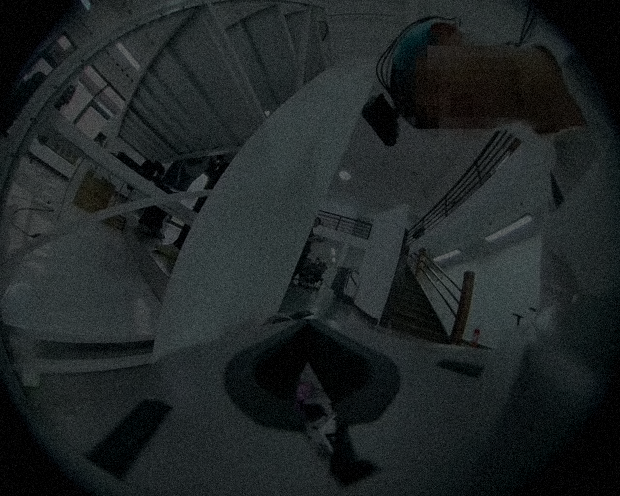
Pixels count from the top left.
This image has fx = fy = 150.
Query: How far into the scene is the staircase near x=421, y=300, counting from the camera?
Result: 2.53 m
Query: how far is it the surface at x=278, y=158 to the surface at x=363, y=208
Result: 6.49 m
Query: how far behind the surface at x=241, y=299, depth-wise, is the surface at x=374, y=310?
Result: 1.88 m
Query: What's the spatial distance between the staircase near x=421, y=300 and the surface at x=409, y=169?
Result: 4.70 m
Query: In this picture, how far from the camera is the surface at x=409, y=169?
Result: 4.43 m
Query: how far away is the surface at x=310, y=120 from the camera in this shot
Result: 0.34 m
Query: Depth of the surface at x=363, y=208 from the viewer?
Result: 6.10 m
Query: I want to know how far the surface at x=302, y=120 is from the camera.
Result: 0.35 m
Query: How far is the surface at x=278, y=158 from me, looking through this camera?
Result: 0.31 m
